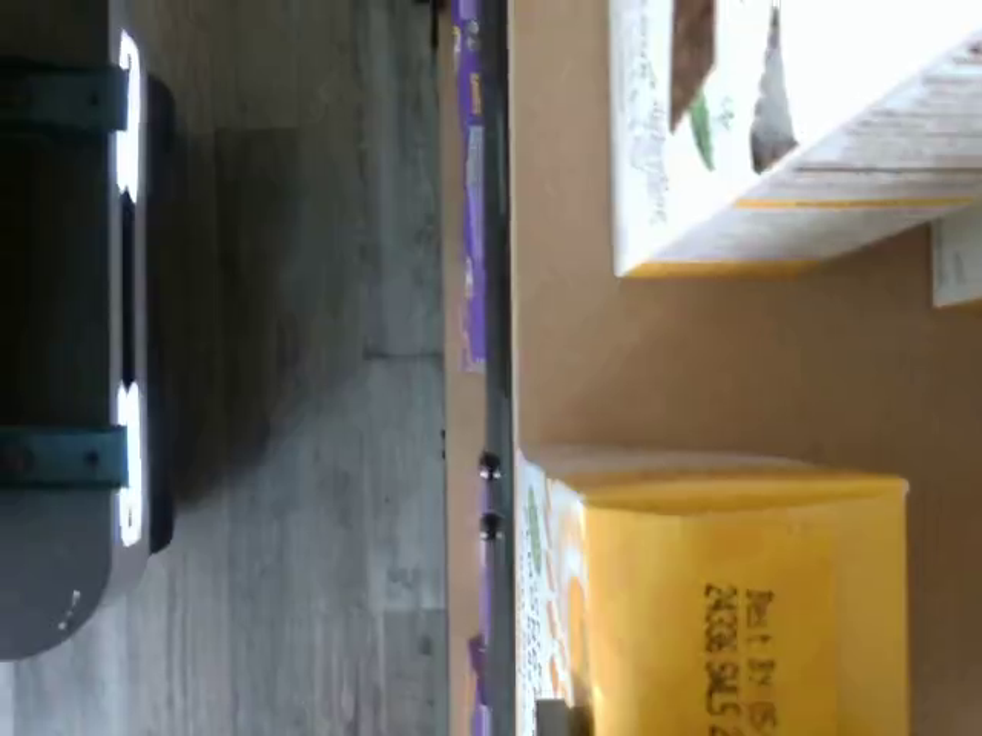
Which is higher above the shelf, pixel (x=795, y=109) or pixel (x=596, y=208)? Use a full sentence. The one that's higher is pixel (x=795, y=109).
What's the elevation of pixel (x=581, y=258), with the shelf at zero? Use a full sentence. Relative to the shelf, the height of pixel (x=581, y=258) is 0.0 centimetres.
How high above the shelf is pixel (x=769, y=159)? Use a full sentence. Relative to the shelf, the height of pixel (x=769, y=159) is 11.7 centimetres.
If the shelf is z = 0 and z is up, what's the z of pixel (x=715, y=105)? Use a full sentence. Measured up from the shelf, pixel (x=715, y=105) is at 9.6 centimetres.
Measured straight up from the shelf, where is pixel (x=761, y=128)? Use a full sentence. Measured up from the shelf, pixel (x=761, y=128) is at 11.7 centimetres.
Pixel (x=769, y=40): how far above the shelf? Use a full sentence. Pixel (x=769, y=40) is 12.3 centimetres above the shelf.
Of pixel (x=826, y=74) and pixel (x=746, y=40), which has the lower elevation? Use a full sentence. Of pixel (x=826, y=74) and pixel (x=746, y=40), pixel (x=746, y=40) is lower.
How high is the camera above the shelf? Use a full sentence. The lens's height over the shelf is 26.0 centimetres.
